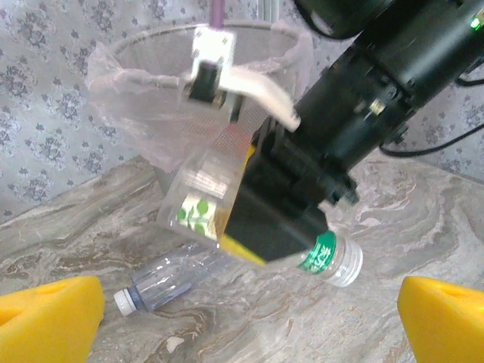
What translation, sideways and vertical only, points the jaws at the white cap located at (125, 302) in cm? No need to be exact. left: 16 and down: 23
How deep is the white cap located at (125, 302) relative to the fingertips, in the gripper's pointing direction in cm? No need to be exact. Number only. 20
